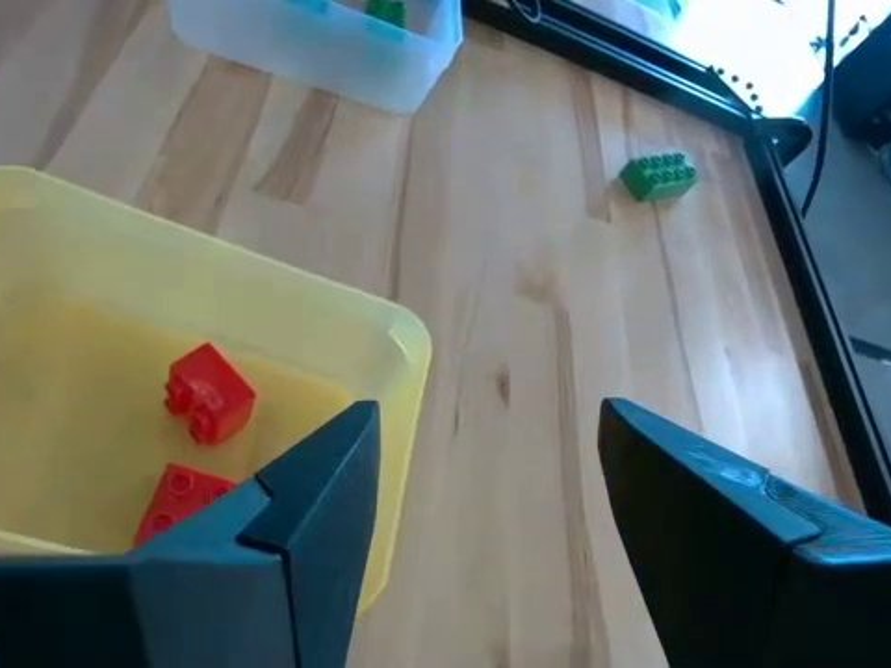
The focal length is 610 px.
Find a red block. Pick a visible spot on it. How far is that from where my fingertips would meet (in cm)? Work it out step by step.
Where the fingertips would meet: pixel (506, 435), depth ≈ 10.9 cm
Red block: pixel (210, 392), depth ≈ 24.6 cm
Forward = object depth − fingertip depth = 24.6 − 10.9 = 13.7 cm
Right of the fingertips ≈ -10.6 cm
Down from the fingertips ≈ 0.6 cm
Straight-line distance = √(forward² + right² + down²) = √(13.7² + (-10.6)² + 0.6²) = 17.3 cm
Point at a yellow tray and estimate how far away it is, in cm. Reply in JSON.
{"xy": [36, 303], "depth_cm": 26.5}
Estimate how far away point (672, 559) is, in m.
0.084
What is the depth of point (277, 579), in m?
0.056
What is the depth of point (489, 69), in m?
0.510
